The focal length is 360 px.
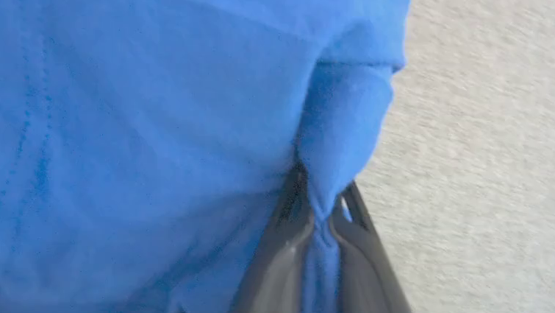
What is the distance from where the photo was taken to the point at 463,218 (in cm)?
16.3

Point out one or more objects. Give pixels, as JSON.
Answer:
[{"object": "garment", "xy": [92, 96]}]

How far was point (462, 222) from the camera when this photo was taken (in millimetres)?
163

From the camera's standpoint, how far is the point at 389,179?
0.505 ft

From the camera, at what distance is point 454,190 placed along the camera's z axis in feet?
0.526

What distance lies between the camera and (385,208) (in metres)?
0.155

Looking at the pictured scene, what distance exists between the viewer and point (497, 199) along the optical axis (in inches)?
6.49

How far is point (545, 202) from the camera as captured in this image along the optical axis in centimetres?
17.0
